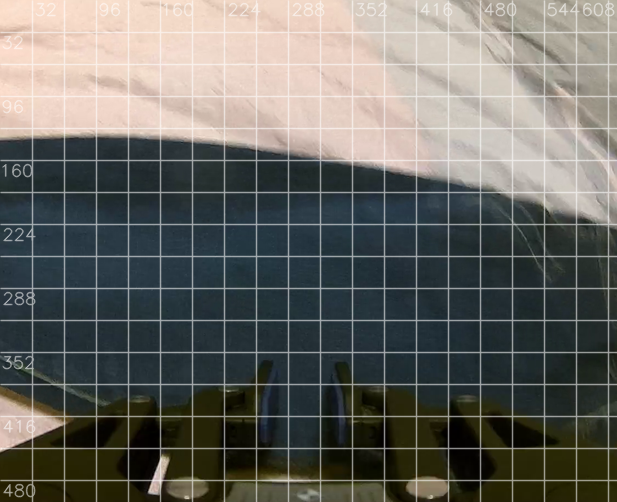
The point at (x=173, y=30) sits 31.1 centimetres from the camera.
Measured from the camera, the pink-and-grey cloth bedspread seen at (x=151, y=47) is 29.5 centimetres away.
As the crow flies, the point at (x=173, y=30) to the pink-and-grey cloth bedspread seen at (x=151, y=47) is 3.1 centimetres.
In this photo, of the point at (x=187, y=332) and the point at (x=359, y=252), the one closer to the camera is the point at (x=187, y=332).
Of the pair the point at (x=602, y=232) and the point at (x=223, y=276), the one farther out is the point at (x=602, y=232).
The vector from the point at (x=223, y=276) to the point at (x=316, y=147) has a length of 12.1 centimetres.
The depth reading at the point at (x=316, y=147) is 26.9 centimetres.
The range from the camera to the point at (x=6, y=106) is 24.0 centimetres.
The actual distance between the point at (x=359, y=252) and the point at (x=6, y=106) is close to 28.5 centimetres.
